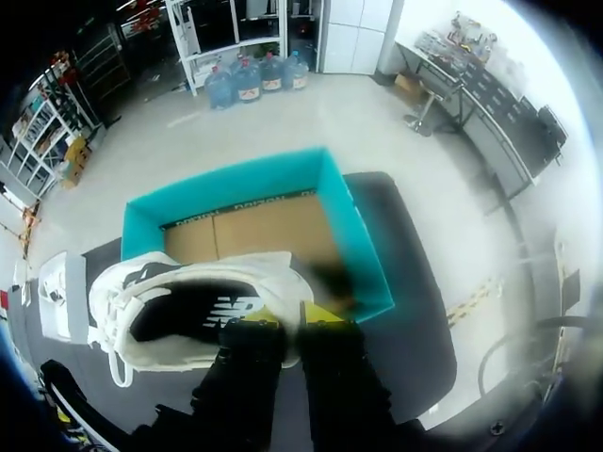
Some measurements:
The straight-line distance between the spot at (391, 273) and the shoebox @ (344, 236) is one hundred fifty-six millimetres.
The estimated depth of the spot at (400, 163) from the camera is one thousand four hundred ninety-eight millimetres.
The camera is separated from the shoebox @ (344, 236) by three hundred sixty-two millimetres.
A straight line from the spot at (411, 287) to the spot at (218, 145) would be one thousand seven hundred six millimetres long.
Looking at the spot at (411, 287) and the spot at (218, 145), the one further back is the spot at (218, 145).
The estimated depth of the spot at (391, 273) from the camera is four hundred one millimetres.
